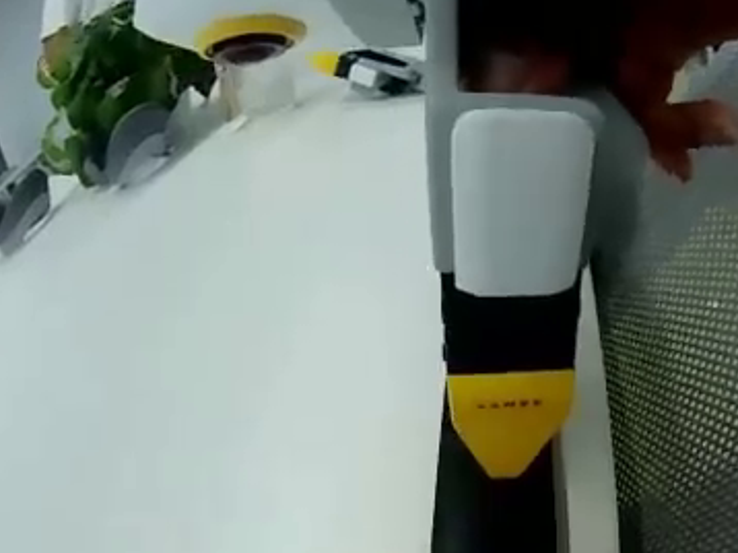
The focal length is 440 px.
(1) Which is the closer of the two, the black remote seen at (485,541) or pixel (446,106)? Answer in a sentence.
Solution: It looks like pixel (446,106) is nearer.
(2) From this vantage point, how far off is pixel (551,368)? Round it. Tell me briefly.
Solution: About 3 inches.
(3) What distance is pixel (652,485) from the camera at? Round it. Tell me briefly.
Solution: 5 inches.
